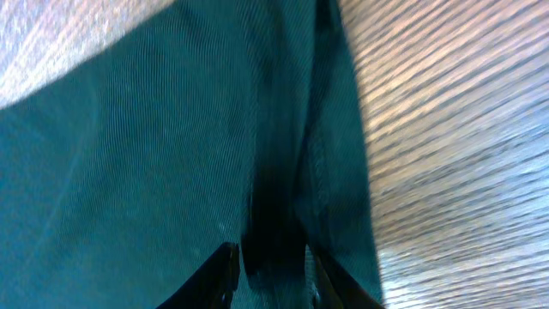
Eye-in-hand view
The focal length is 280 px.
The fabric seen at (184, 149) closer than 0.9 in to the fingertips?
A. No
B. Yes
A
